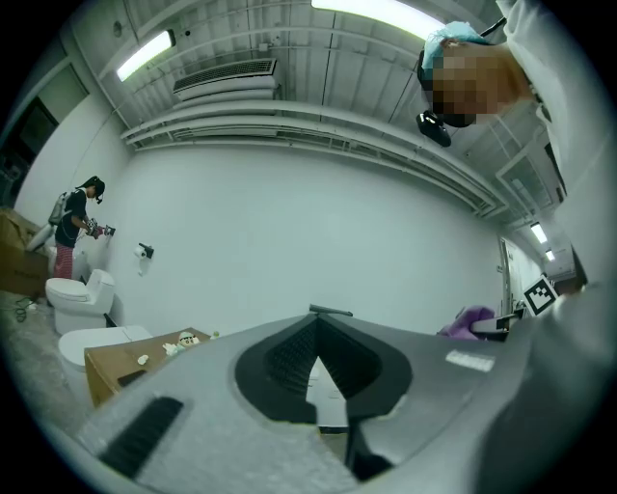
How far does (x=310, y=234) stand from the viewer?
1.185 metres

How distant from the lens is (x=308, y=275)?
108.1 cm

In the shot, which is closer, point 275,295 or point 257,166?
point 275,295

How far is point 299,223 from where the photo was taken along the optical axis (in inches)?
47.72

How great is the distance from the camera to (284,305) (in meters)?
1.002

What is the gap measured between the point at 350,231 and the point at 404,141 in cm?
113.4

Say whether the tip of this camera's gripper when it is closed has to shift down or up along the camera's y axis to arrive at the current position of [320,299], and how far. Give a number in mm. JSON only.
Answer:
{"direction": "down", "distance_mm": 355}

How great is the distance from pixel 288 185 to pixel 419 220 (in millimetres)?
1389

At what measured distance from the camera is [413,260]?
1179 mm

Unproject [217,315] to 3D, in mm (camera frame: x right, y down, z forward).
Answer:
(-735, 550, 931)

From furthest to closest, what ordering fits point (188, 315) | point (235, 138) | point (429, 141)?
point (235, 138)
point (429, 141)
point (188, 315)

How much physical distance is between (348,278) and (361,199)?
2.511ft

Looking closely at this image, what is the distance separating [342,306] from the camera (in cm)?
102.7

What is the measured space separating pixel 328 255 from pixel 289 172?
929 mm

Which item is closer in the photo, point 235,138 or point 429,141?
point 429,141

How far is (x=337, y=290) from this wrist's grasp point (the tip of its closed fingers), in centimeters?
101.1

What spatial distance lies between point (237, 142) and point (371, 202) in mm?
1671

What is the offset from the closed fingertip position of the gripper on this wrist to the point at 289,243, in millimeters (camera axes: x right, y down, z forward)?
(-198, -58, 1040)

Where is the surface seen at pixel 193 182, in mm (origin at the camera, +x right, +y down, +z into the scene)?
(-1344, -686, 1287)

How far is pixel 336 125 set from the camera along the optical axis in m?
1.158

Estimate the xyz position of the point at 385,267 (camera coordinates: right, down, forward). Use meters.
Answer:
(0.597, 0.198, 1.141)

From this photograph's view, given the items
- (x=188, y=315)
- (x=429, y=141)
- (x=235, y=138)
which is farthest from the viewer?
(x=235, y=138)

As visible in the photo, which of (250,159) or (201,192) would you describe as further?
(250,159)

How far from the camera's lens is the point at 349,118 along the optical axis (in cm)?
104.8

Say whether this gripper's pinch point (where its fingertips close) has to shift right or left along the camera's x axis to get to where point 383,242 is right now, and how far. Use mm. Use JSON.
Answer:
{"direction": "right", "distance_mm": 603}

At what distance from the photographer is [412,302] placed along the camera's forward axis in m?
1.063

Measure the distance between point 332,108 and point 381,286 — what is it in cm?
159.6
